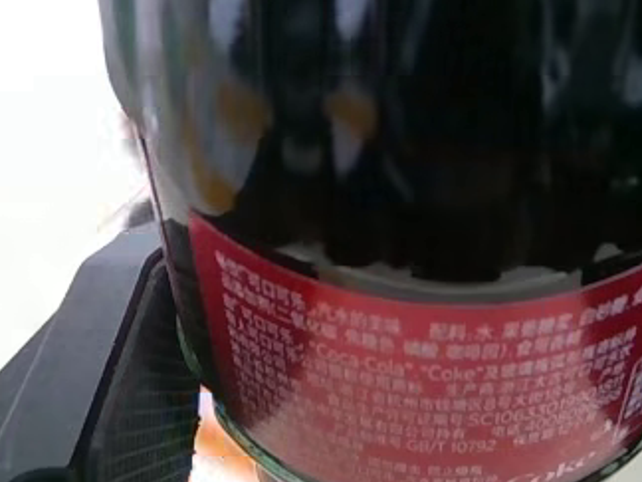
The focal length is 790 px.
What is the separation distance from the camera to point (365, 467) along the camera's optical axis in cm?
6.6

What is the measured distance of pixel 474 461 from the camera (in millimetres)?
64

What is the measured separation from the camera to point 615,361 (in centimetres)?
6.1

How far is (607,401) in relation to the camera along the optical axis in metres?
0.064

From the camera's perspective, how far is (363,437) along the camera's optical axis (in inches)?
2.50

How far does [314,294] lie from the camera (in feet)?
0.184

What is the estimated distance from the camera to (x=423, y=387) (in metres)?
0.058

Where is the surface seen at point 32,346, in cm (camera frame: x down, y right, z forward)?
(0.9, -2.5, 7.0)

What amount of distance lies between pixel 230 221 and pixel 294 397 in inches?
0.65

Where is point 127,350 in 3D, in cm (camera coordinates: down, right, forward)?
(0.9, -1.7, 6.9)

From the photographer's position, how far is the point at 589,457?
0.224 feet

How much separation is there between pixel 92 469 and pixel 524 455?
0.034m

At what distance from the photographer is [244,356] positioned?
6.5cm

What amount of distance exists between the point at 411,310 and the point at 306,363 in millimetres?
11

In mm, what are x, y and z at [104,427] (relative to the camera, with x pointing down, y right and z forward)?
(15, -17, 64)
